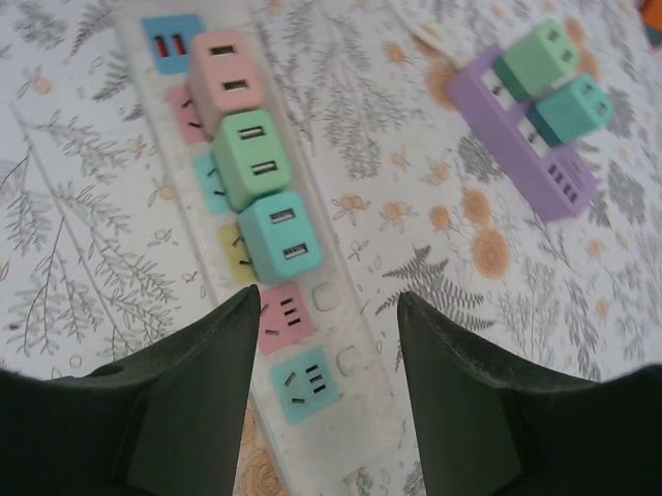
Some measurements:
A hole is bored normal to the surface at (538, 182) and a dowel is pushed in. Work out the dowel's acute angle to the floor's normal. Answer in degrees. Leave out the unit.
87
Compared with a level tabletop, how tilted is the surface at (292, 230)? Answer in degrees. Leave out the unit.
1
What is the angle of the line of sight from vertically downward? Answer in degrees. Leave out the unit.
24
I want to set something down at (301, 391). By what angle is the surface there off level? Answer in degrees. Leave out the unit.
1
